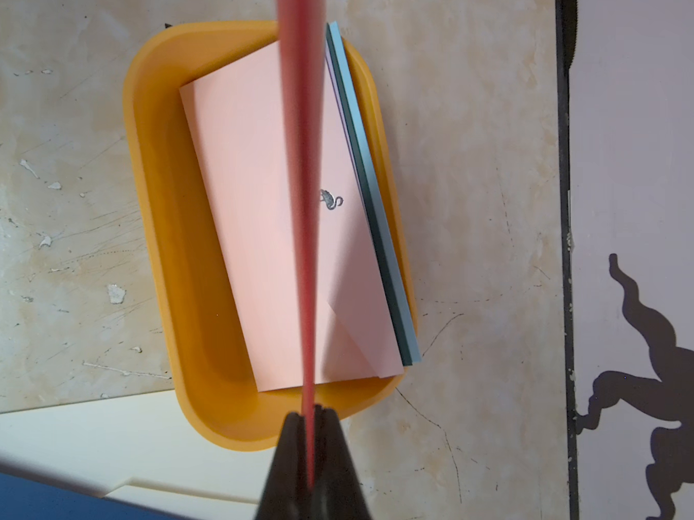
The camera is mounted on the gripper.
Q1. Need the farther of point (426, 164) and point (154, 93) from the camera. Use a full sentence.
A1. Of the two, point (426, 164) and point (154, 93), the farther is point (426, 164).

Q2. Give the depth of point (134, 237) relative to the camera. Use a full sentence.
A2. Measured from the camera, point (134, 237) is 0.234 m away.

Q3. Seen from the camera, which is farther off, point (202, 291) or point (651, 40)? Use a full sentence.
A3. Of point (202, 291) and point (651, 40), the one with the larger depth is point (651, 40).

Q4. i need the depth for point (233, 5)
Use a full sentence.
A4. Measured from the camera, point (233, 5) is 0.258 m away.

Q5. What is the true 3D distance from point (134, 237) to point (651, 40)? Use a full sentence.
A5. Going straight from point (134, 237) to point (651, 40) covers 0.522 m.

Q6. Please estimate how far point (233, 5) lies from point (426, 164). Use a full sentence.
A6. Taking depth into account, point (233, 5) and point (426, 164) are 0.213 m apart.

